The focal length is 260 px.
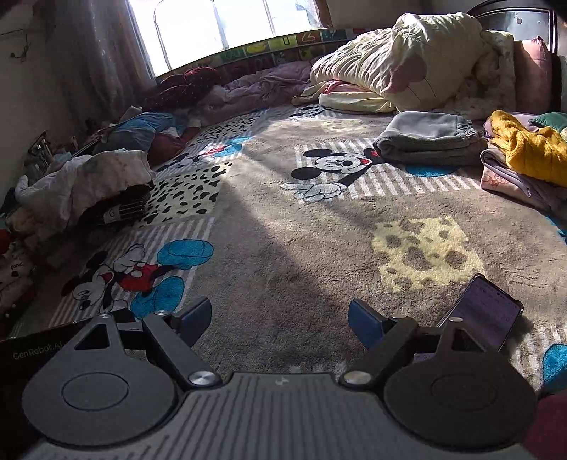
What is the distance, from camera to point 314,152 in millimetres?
618

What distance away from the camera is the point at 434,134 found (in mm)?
462

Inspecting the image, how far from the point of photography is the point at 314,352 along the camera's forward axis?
0.807 feet

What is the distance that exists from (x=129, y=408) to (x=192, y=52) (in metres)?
2.081

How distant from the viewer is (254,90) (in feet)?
4.187

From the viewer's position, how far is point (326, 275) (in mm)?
316

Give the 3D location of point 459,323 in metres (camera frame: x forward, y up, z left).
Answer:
(0.076, -0.031, -0.065)

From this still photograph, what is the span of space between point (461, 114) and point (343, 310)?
699 millimetres

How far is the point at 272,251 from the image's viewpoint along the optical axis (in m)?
0.378

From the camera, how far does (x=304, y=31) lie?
1.285 metres

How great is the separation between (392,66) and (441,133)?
0.388 meters

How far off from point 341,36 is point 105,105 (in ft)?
5.802

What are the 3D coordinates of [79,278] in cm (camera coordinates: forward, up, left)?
(45.4, -8.7, 44.0)

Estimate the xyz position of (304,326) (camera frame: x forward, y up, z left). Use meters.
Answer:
(0.271, -0.093, -0.026)

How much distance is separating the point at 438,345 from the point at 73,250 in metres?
0.786

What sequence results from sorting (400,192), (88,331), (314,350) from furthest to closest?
(400,192)
(314,350)
(88,331)

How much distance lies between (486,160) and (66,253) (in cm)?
99.7

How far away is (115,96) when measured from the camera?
148.1cm

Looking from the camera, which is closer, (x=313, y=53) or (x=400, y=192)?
(x=400, y=192)

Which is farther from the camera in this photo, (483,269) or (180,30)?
(180,30)

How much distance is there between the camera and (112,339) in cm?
6.5

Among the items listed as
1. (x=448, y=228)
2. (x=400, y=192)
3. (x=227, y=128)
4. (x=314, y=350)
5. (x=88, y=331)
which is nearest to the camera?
(x=88, y=331)

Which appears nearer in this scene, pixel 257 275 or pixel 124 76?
pixel 257 275
